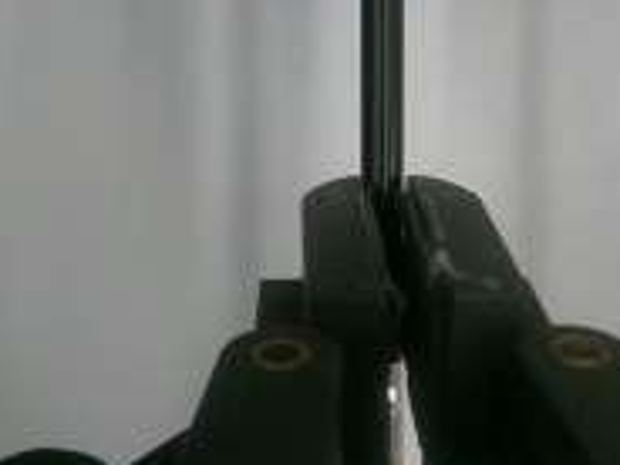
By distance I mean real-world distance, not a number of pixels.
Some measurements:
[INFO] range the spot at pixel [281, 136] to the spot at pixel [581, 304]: 8.3 centimeters
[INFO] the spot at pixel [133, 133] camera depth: 18.0 centimeters
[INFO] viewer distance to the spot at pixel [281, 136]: 17.9 centimeters
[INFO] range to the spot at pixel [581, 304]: 17.2 centimeters
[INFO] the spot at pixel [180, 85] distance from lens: 18.1 centimeters
